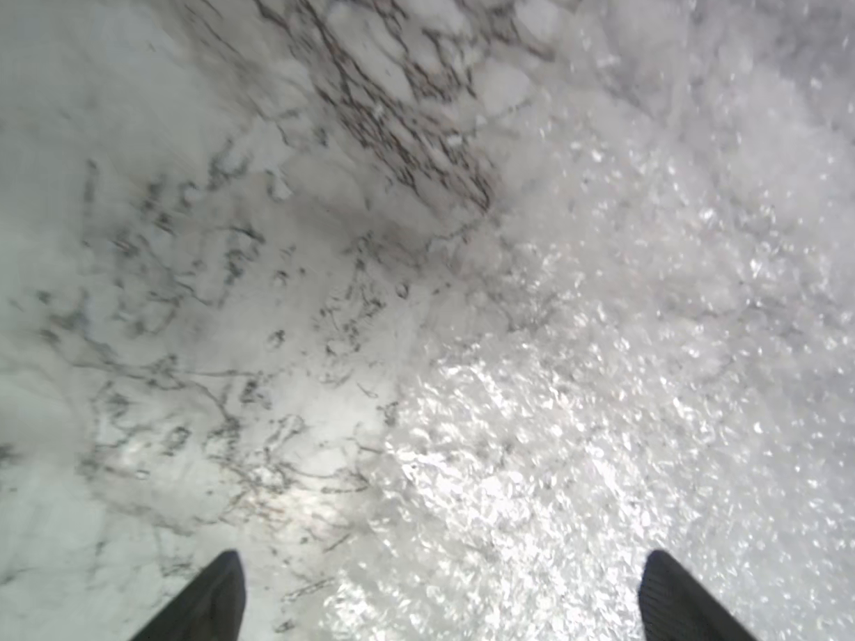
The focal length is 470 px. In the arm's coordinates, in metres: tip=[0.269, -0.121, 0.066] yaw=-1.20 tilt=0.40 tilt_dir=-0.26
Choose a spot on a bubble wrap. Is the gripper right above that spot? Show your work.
Bubble wrap: at (750, 361)
Going straight down, the gripper lands at: (387, 447)
Offset right in the image ~ 0.139 m
Offset up in the image ~ 0.019 m
Image right, in the arm's axes = (cos(yaw), sin(yaw)) = (cos(-1.20), sin(-1.20)) = (0.362, -0.932)
Image up, in the arm's axes = (-sin(yaw), cos(yaw)) = (0.932, 0.362)
Move = offset right * image right + offset up * image up = 0.139 * (0.362, -0.932) + 0.019 * (0.932, 0.362) = (0.068, -0.123) m
New position = tip + move = (0.269, -0.121) + (0.068, -0.123) = (0.337, -0.244) m
Distance to move = sqrt(0.068**2 + (-0.123)**2) = 0.141 m
Lined up (within 0.02 m)? 0.141 >= 0.02, so no
